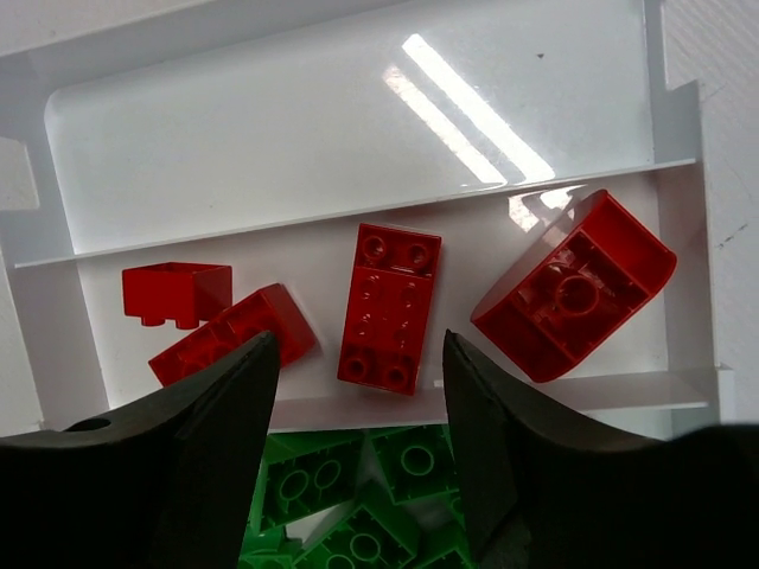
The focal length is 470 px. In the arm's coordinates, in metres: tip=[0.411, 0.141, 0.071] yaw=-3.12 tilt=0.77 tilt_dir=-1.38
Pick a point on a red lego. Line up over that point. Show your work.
Red lego: at (389, 305)
Spot straight below the gripper: (376, 324)
Error right in the picture ~ 0.005 m
Error up in the picture ~ 0.008 m
Picture right, in the arm's axes = (cos(yaw), sin(yaw)) = (cos(-3.12), sin(-3.12)) = (-1.000, -0.022)
Picture up, in the arm's axes = (-sin(yaw), cos(yaw)) = (0.022, -1.000)
Move = error right * picture right + error up * picture up = 0.005 * (-1.000, -0.022) + 0.008 * (0.022, -1.000) = (-0.005, -0.008) m
New position = tip + move = (0.411, 0.141) + (-0.005, -0.008) = (0.406, 0.133) m
Distance to move = sqrt((-0.005)**2 + (-0.008)**2) = 0.009 m
Already lined up (within 0.02 m)? 0.009 < 0.02, so yes
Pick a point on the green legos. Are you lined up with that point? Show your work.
Green legos: at (357, 505)
Spot straight below the gripper: (376, 324)
Error right in the picture ~ -0.008 m
Error up in the picture ~ -0.078 m
Picture right, in the arm's axes = (cos(yaw), sin(yaw)) = (cos(-3.12), sin(-3.12)) = (-1.000, -0.022)
Picture up, in the arm's axes = (-sin(yaw), cos(yaw)) = (0.022, -1.000)
Move = error right * picture right + error up * picture up = -0.008 * (-1.000, -0.022) + (-0.078) * (0.022, -1.000) = (0.006, 0.078) m
New position = tip + move = (0.411, 0.141) + (0.006, 0.078) = (0.417, 0.219) m
Distance to move = sqrt(0.006**2 + 0.078**2) = 0.078 m
Lined up (within 0.02 m)? 0.078 >= 0.02, so no
